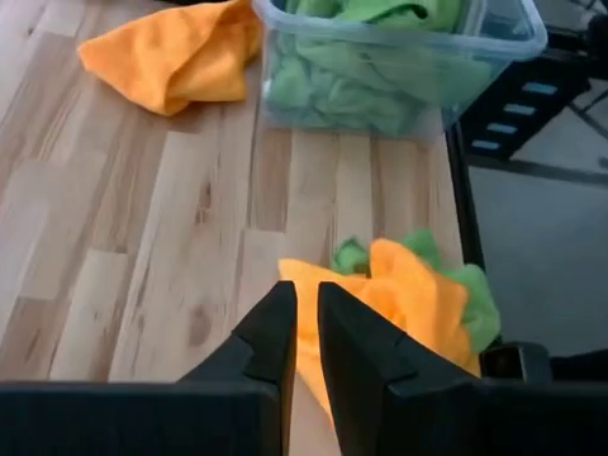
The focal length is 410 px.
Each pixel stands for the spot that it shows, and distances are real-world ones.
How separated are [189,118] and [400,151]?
23.9cm

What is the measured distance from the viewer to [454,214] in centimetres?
45.2

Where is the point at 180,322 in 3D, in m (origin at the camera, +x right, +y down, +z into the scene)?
(-0.105, 0.080, 0.341)

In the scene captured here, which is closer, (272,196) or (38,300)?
(38,300)

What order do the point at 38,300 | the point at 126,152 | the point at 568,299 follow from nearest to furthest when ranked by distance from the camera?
the point at 38,300 → the point at 126,152 → the point at 568,299

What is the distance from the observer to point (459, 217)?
0.451 meters

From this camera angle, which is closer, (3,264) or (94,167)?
(3,264)

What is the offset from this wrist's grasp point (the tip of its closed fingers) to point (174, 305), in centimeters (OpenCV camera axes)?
(-11.4, 4.7, 23.6)

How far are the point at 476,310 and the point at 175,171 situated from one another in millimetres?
300

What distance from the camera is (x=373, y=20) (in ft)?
1.084

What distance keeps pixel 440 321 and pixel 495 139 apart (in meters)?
0.526

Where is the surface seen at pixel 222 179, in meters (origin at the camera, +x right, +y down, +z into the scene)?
(-0.083, -0.049, 0.412)

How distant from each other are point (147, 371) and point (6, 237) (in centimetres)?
17.5

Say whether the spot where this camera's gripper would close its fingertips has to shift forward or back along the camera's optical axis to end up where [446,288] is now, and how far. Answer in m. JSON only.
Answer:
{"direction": "forward", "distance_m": 0.192}

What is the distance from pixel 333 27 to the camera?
1.060 ft

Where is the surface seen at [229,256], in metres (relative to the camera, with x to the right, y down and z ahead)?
(-0.069, 0.026, 0.377)

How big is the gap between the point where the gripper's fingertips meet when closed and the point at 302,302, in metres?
0.226

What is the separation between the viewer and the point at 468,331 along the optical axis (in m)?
0.310

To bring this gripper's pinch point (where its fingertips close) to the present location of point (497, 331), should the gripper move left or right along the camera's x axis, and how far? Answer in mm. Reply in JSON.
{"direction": "right", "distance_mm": 154}

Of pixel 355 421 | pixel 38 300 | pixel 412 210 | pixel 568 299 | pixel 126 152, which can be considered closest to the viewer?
pixel 355 421

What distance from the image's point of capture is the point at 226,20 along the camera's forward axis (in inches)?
18.09

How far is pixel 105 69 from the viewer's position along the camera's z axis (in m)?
0.416

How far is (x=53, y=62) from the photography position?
17.08 inches

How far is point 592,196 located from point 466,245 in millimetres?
1627

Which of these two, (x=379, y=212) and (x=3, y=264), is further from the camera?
(x=379, y=212)

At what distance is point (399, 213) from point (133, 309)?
27.7 cm

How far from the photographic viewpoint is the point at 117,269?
34.9cm
